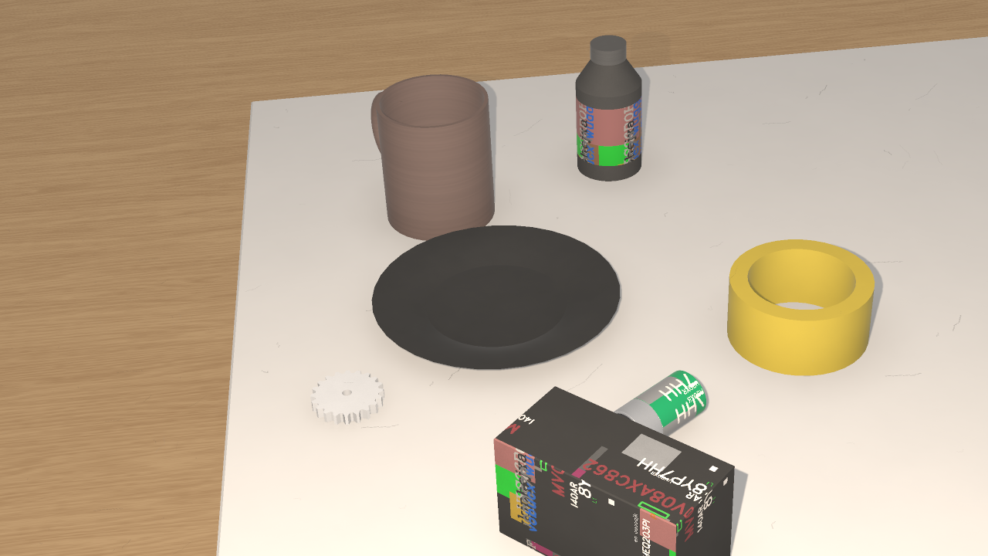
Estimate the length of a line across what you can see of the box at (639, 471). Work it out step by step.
Real size ≈ 14.5 cm
Opposite edges: (495, 471), (734, 471)
Size in the image = 734 - 495 = 239 px
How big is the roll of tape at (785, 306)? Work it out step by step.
Real size ≈ 9.9 cm
Opposite edges: (728, 301), (871, 314)
Size in the image = √((871 - 728)² + (314 - 301)²) = 144 px
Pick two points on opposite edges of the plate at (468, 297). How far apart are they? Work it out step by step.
Real size ≈ 18.6 cm
Opposite edges: (372, 297), (619, 297)
Size in the image = 619 - 372 = 247 px
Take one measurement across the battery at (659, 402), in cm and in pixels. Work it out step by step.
Real size ≈ 3.3 cm
Opposite edges: (649, 387), (677, 429)
Size in the image = √((677 - 649)² + (429 - 387)²) = 50 px
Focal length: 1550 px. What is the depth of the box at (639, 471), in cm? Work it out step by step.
Depth = focal length × real size / size in the image = 1550 × 14.5 / 239 = 94.0 cm
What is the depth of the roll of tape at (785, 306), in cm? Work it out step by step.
Depth = focal length × real size / size in the image = 1550 × 9.9 / 144 = 106.6 cm
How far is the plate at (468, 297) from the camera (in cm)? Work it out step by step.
Depth = focal length × real size / size in the image = 1550 × 18.6 / 247 = 116.7 cm
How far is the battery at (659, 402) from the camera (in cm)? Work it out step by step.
Depth = focal length × real size / size in the image = 1550 × 3.3 / 50 = 102.3 cm
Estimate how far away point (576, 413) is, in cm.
94.9
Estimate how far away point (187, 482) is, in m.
2.243
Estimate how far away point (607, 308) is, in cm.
114.6
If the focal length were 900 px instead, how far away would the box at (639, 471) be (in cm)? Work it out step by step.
Depth = focal length × real size / size in the image = 900 × 14.5 / 239 = 54.6 cm
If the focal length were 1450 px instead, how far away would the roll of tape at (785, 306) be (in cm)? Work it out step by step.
Depth = focal length × real size / size in the image = 1450 × 9.9 / 144 = 99.7 cm
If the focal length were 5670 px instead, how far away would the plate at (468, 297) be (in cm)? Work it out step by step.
Depth = focal length × real size / size in the image = 5670 × 18.6 / 247 = 427.0 cm
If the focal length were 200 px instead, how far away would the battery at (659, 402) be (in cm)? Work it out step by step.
Depth = focal length × real size / size in the image = 200 × 3.3 / 50 = 13.2 cm
